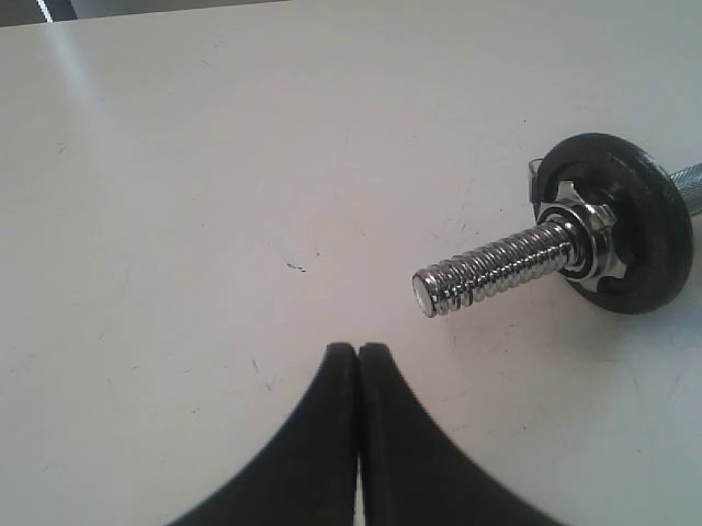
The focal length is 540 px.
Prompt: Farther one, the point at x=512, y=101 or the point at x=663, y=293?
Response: point at x=512, y=101

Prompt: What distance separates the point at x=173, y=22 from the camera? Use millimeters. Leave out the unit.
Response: 635

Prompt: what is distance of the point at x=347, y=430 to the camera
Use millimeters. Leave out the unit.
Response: 83

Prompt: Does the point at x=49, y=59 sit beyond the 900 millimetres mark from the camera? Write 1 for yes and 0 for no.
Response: 0

